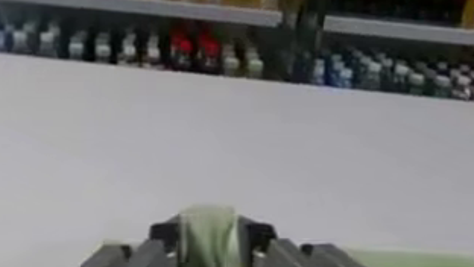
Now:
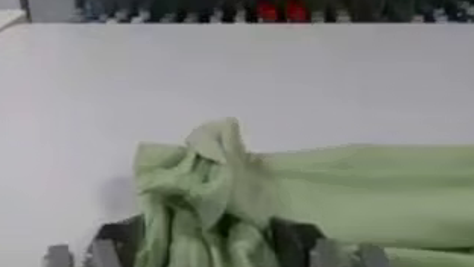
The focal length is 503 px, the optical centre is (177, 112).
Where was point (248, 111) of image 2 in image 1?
[201, 188]
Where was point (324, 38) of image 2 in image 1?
[261, 99]
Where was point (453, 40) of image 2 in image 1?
[379, 112]
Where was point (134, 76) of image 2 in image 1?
[71, 132]
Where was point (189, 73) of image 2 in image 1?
[131, 133]
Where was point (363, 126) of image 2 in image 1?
[318, 214]
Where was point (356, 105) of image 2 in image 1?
[306, 186]
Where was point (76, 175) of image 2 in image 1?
out of view
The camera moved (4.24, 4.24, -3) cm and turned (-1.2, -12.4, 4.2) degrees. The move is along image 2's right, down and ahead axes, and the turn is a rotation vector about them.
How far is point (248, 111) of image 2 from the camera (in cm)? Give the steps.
In image 1: (201, 188)
Lens distortion: small
With the camera's turn undone = (201, 188) rotated by (1.2, 12.4, -4.2) degrees = (318, 174)
Shift in x = 318 - 248 = 70 px
Pixels from centre = 318 - 177 = 141 px
Depth = (focal length × move right - pixels from centre × move ahead) / shift = (503 × 4.24 - 141 × (-3)) / 70 = (2132.72 - (-423)) / 70 = 2555.72 / 70 = 36.5 cm
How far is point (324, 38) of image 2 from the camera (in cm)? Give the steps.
In image 1: (261, 99)
Lens distortion: small
With the camera's turn undone = (261, 99) rotated by (1.2, 12.4, -4.2) degrees = (377, 77)
Shift in x = 377 - 324 = 53 px
Pixels from centre = 377 - 177 = 200 px
Depth = (focal length × move right - pixels from centre × move ahead) / shift = (503 × 4.24 - 200 × (-3)) / 53 = (2132.72 - (-600)) / 53 = 2732.72 / 53 = 51.6 cm
